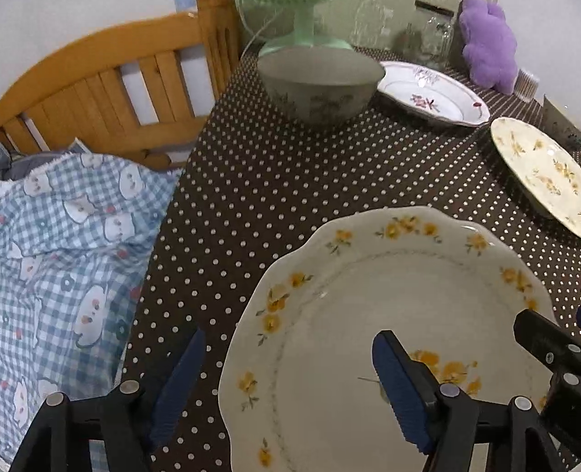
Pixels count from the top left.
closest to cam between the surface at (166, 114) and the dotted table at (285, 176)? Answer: dotted table at (285, 176)
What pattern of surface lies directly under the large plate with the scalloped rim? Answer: dark with small light dots
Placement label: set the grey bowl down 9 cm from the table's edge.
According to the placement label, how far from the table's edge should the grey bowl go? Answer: 9 cm
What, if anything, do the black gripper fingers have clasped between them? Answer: The gripper does not appear to be clasping anything.
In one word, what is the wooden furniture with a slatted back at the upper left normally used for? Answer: sitting
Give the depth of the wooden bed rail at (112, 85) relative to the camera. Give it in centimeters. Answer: 51.0
